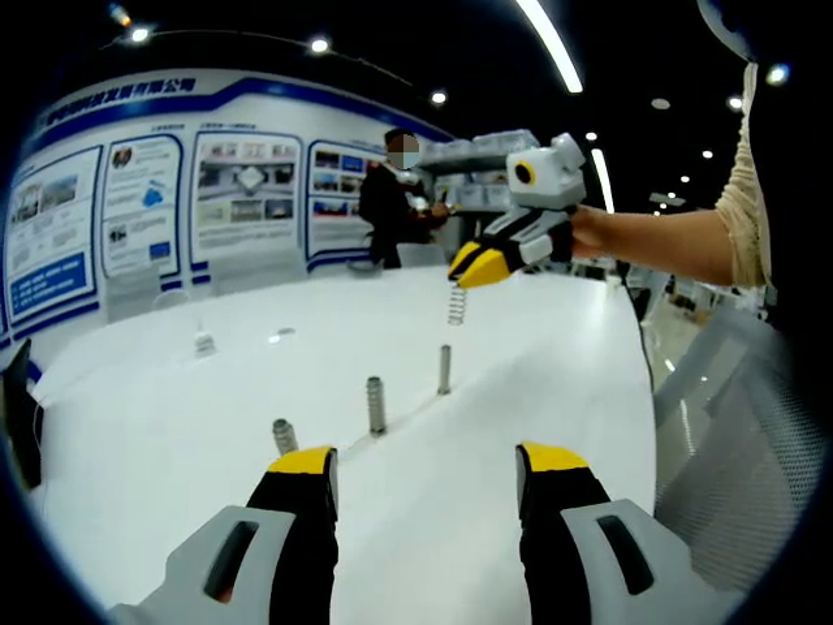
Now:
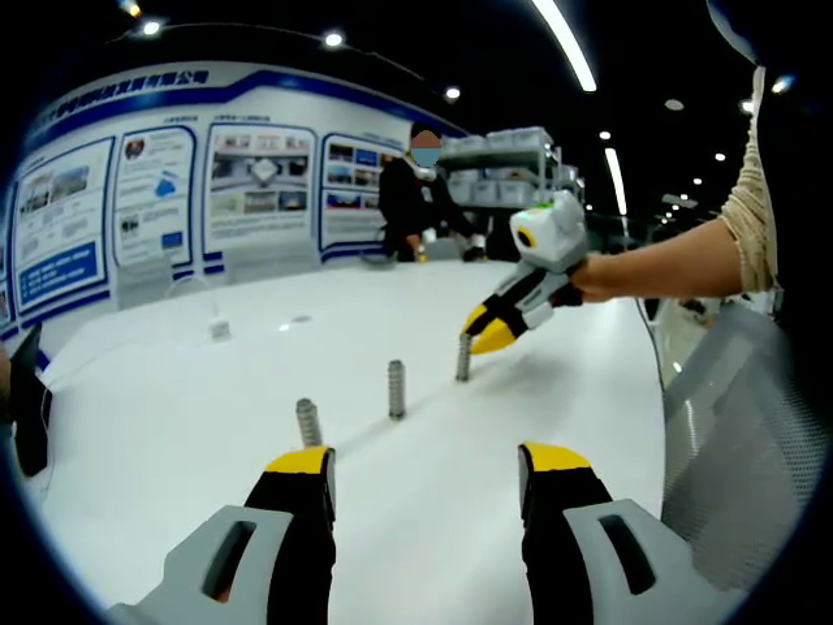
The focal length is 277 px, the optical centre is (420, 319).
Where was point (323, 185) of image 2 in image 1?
[309, 193]
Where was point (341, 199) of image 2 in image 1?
[328, 207]
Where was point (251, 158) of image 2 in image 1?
[238, 166]
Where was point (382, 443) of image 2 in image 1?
[365, 458]
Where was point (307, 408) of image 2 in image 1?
[284, 428]
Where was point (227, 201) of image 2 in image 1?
[213, 210]
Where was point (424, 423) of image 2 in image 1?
[408, 437]
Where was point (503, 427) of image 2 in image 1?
[486, 442]
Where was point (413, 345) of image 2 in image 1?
[394, 359]
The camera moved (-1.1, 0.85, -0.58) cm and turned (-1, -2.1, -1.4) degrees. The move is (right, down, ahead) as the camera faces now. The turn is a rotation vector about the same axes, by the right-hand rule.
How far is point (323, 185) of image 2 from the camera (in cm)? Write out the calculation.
Same point in image 1: (309, 193)
Lens distortion: too large to triangulate
Depth by eye ~ 206.7 cm
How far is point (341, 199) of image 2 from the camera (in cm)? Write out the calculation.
Same point in image 1: (328, 207)
Lens distortion: too large to triangulate
Depth by eye ~ 223.4 cm
